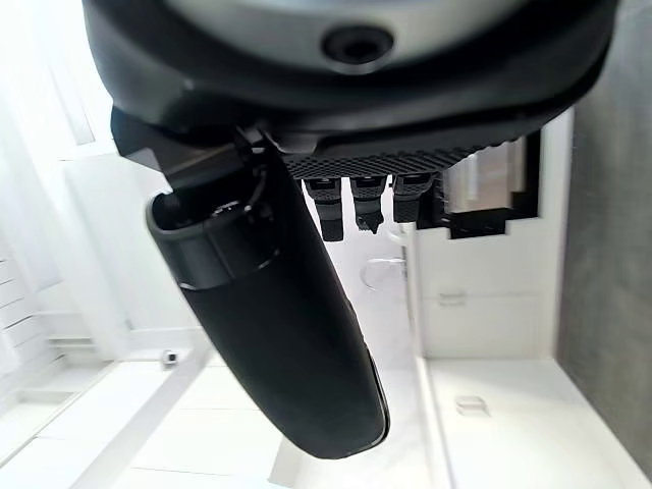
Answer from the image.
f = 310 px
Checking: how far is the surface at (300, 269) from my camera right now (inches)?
2.6 inches
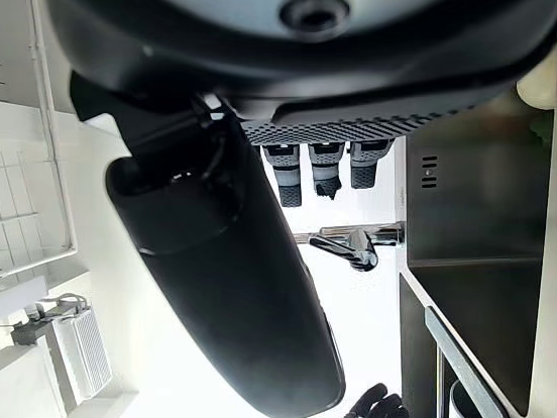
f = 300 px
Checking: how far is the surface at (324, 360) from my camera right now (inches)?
3.0 inches
